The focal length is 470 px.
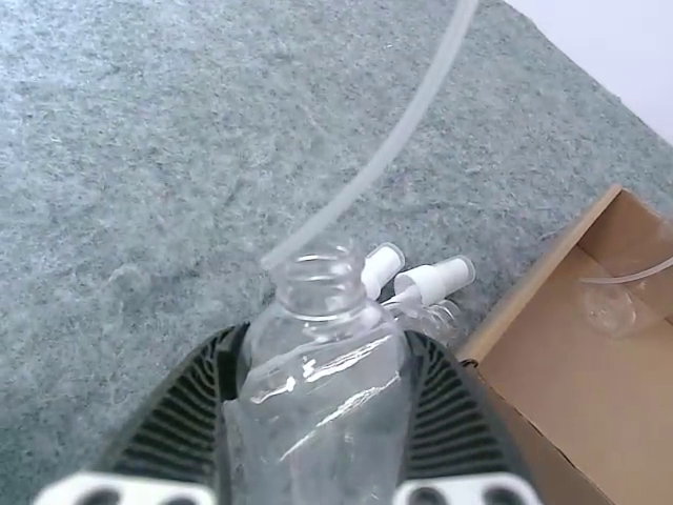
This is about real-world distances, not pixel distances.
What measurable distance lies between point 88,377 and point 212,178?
13.3 centimetres

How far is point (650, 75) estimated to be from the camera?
16.50 inches

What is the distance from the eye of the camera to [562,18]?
0.437 metres

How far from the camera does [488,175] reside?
0.354 m

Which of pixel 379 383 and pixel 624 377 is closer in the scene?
pixel 379 383

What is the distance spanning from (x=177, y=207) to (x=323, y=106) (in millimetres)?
135

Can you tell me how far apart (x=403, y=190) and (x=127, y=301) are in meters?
0.187

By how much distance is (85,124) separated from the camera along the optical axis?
0.290 meters

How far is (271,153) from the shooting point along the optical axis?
12.45 inches

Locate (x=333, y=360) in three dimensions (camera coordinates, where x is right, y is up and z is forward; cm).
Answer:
(-0.3, -2.7, 11.8)

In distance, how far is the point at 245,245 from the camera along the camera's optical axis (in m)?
0.272

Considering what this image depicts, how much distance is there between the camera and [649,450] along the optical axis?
10.94 inches

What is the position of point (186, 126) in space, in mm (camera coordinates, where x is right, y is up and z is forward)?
(-104, 82, 309)

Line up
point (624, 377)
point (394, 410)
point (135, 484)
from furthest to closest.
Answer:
point (624, 377), point (394, 410), point (135, 484)

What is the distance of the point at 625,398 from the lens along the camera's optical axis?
0.958ft

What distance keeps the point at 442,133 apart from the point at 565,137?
0.109 metres

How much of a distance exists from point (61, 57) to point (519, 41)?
0.370m

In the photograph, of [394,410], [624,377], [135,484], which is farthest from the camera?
[624,377]

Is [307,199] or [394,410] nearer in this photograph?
[394,410]

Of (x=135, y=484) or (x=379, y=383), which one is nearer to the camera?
(x=135, y=484)

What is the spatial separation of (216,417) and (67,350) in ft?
0.531

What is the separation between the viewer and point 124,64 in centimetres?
31.7

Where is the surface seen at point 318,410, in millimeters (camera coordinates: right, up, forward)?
(-7, -38, 114)
